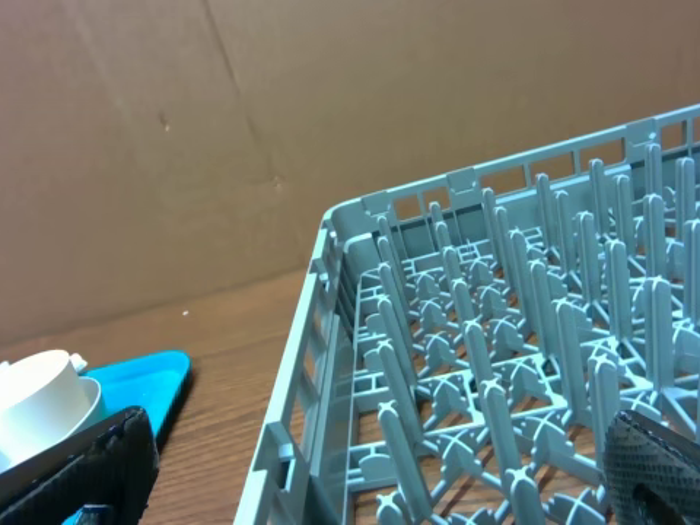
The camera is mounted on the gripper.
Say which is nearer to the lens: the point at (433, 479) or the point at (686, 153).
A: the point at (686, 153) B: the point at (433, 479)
B: the point at (433, 479)
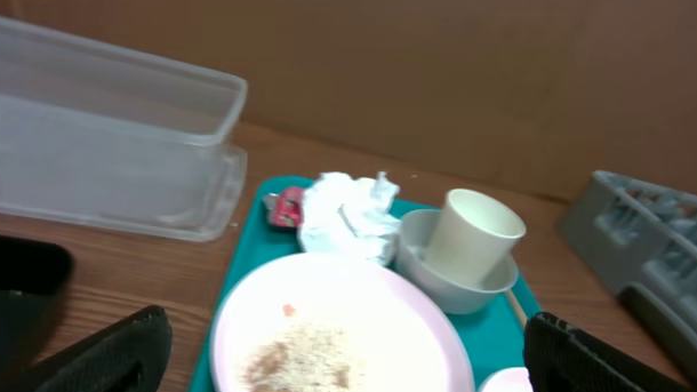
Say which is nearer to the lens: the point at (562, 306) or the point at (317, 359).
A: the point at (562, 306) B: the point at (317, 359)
B: the point at (317, 359)
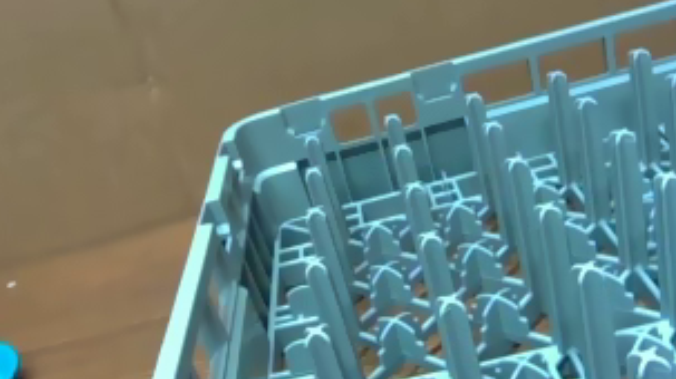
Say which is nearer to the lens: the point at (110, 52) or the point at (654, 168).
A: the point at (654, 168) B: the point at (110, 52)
A: the point at (654, 168)
